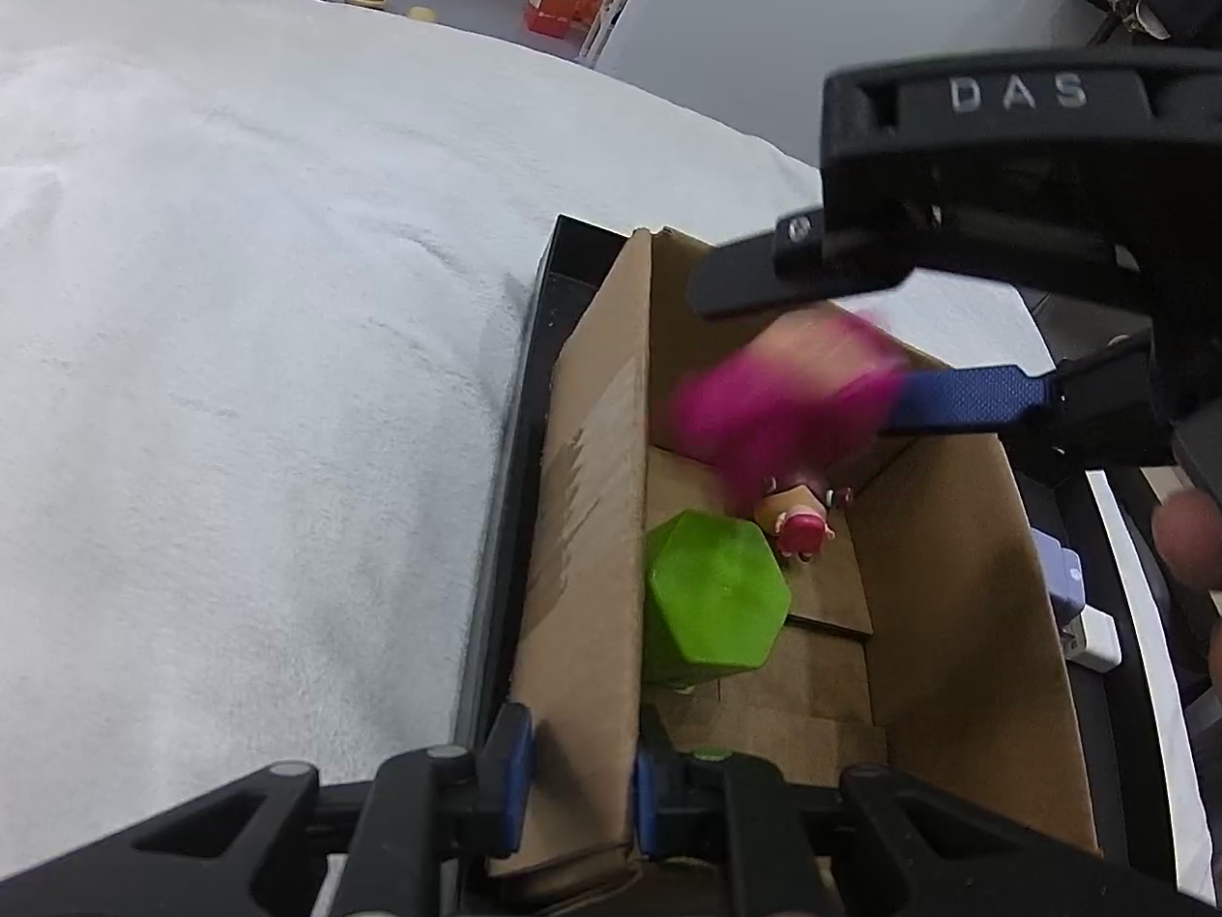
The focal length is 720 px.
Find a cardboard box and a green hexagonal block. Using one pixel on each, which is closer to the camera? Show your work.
Cardboard box: at (593, 524), depth: about 17.5 cm
Green hexagonal block: at (713, 597), depth: about 20.4 cm
Comparison: 17.5 < 20.4
Closer to the camera: cardboard box
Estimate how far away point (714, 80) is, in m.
1.361
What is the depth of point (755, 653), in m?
0.203
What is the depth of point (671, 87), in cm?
139.2
